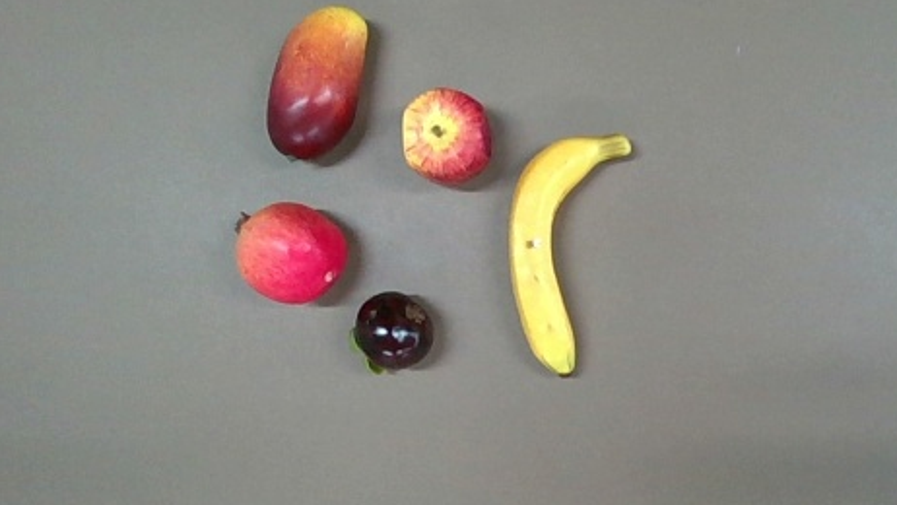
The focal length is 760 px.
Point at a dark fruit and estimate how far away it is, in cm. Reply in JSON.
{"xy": [393, 333], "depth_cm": 57.0}
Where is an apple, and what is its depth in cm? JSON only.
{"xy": [445, 127], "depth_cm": 54.8}
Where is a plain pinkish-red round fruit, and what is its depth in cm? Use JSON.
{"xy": [290, 249], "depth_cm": 55.4}
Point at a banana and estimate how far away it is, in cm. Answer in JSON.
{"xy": [562, 166], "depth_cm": 57.4}
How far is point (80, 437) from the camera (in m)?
0.631
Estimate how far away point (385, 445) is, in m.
0.621
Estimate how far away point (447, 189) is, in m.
0.612
